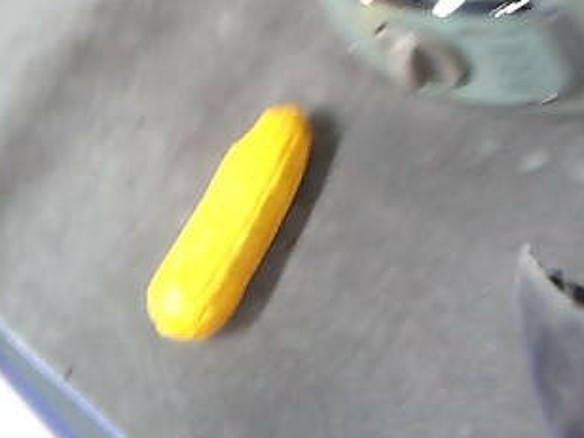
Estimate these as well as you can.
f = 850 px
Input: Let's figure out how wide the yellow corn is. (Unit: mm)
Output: 41 millimetres
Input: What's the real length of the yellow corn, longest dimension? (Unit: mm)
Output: 134 millimetres
